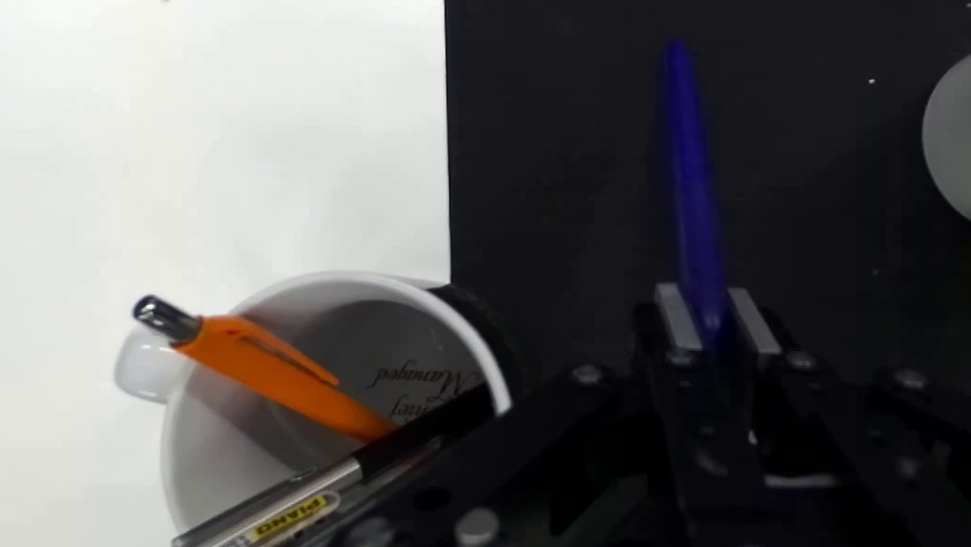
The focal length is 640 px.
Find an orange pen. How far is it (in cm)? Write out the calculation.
Pixel: (226, 343)
Opposite edges: (253, 391), (279, 340)
Size in the image = √((279 − 253)² + (391 − 340)²) = 57 px
True size ≈ 1.5 cm
Distance from the camera = focal length × true size / size in the image = 640 × 1.5 / 57 = 16.8 cm
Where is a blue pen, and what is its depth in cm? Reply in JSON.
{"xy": [701, 265], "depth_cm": 16.8}
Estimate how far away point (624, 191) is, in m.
0.27
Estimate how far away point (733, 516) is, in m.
0.08
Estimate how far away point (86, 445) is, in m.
0.25
